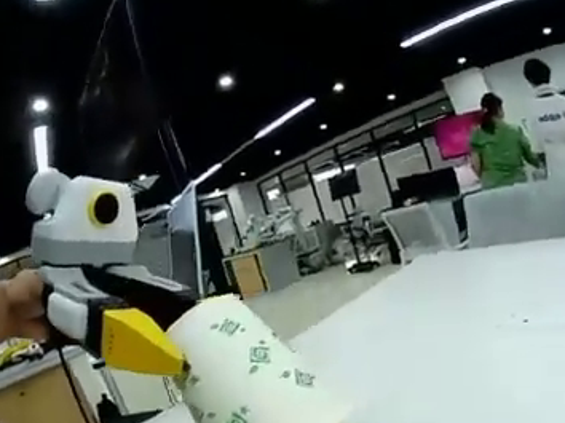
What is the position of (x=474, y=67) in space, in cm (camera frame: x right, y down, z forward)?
(304.1, -238.3, 432.1)

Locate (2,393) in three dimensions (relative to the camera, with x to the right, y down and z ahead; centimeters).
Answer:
(-154.2, 94.0, 116.5)

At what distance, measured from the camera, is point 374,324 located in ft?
2.27

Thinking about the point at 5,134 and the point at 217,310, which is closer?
the point at 217,310

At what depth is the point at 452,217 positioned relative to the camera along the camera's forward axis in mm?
3837

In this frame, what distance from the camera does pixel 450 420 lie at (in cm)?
29.8

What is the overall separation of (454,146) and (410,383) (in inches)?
112.69

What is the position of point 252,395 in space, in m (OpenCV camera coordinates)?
(-0.011, 0.074, 0.122)

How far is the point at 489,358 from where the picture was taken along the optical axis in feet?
1.30

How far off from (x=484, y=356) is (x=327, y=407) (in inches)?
16.82

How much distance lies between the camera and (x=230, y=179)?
5.97 metres

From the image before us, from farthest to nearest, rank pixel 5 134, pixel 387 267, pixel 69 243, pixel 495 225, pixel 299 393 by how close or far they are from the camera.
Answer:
pixel 387 267
pixel 5 134
pixel 495 225
pixel 69 243
pixel 299 393

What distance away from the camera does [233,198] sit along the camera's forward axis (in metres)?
6.03

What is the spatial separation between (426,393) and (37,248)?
18.40 inches

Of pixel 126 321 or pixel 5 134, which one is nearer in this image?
pixel 126 321

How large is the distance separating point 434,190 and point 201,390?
4.70m

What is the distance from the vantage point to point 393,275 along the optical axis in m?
1.08

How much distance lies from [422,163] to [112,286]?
5.63 metres

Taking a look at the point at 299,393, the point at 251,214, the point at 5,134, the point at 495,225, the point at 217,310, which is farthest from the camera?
the point at 251,214

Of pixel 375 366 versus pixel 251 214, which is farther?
pixel 251 214

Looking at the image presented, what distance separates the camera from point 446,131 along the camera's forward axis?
2791mm

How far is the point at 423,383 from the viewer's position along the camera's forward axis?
40.0cm

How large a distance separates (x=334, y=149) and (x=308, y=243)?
173.9cm
